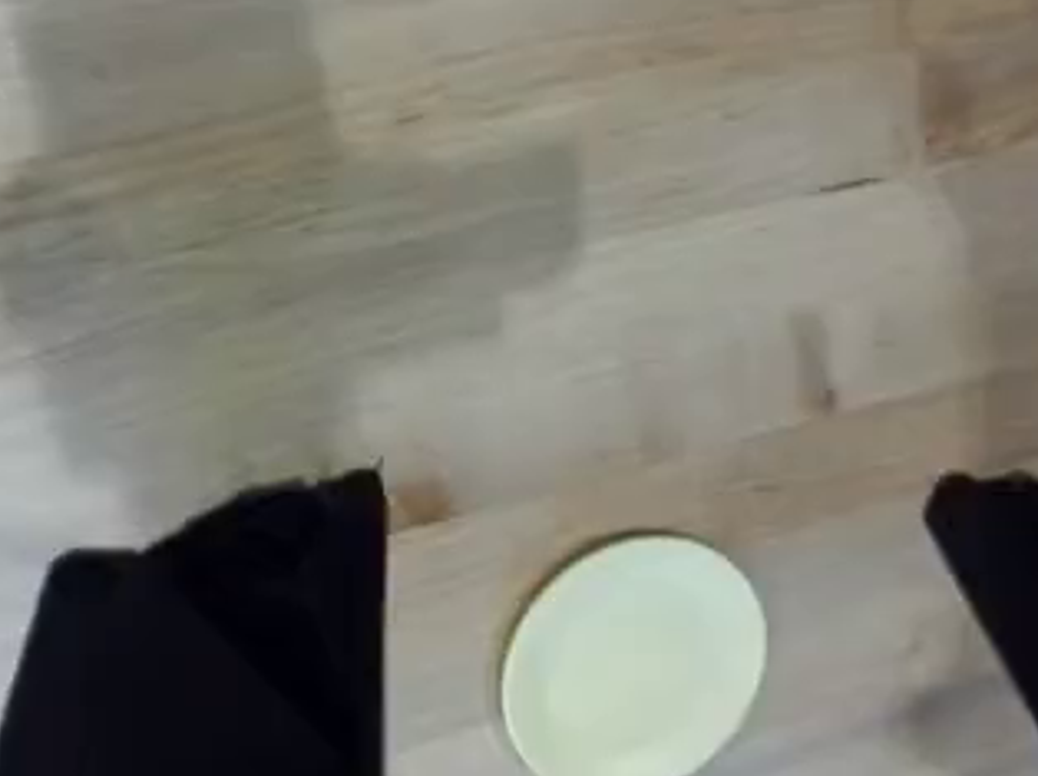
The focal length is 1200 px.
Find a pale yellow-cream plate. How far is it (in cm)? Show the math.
Position in the image: (642, 638)
Edges: (531, 768), (732, 567)
Apparent size = √((732 − 531)² + (768 − 567)²) = 284 px
Physical size ≈ 11.4 cm
Depth = focal length × physical size / apparent size = 1200 × 11.4 / 284 = 48.2 cm
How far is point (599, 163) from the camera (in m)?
0.428
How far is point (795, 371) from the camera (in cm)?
47.3
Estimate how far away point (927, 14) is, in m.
0.446
